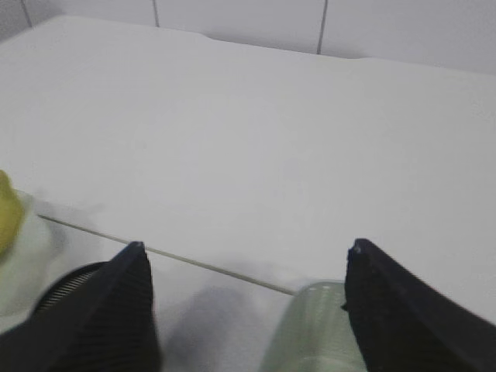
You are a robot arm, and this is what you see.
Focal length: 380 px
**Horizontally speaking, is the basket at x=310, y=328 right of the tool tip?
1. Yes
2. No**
1.

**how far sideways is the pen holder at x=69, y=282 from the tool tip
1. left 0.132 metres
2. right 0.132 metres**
1.

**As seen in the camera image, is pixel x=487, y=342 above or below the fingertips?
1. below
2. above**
1.

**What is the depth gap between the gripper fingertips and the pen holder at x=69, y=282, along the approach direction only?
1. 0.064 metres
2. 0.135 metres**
2.

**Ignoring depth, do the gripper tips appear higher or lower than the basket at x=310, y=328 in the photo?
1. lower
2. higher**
2.

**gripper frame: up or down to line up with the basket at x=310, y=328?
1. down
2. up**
1.

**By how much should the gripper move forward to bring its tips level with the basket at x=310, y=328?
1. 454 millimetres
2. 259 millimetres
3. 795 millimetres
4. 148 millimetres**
4.

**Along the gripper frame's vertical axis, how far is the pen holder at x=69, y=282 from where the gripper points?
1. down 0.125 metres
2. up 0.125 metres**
1.

